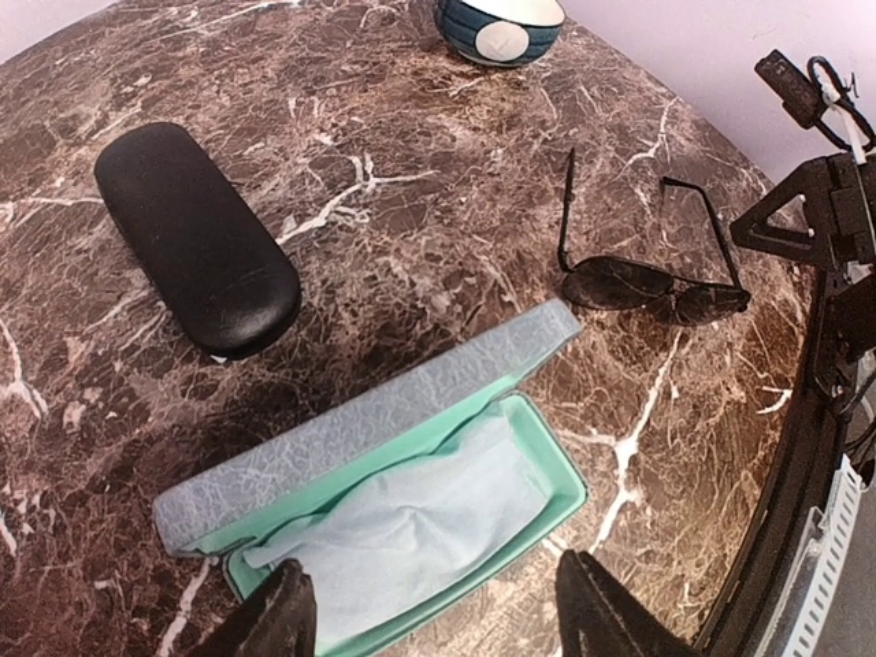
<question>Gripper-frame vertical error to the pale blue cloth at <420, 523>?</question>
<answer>down 7.0 cm</answer>
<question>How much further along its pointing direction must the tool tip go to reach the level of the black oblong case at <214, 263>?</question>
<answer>13.2 cm</answer>
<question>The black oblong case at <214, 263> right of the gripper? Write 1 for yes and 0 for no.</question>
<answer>0</answer>
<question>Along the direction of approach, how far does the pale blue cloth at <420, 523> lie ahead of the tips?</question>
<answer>8.1 cm</answer>
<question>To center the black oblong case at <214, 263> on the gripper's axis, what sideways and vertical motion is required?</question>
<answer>left 10.1 cm, up 3.4 cm</answer>
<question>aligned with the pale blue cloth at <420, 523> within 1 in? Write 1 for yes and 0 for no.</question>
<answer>0</answer>
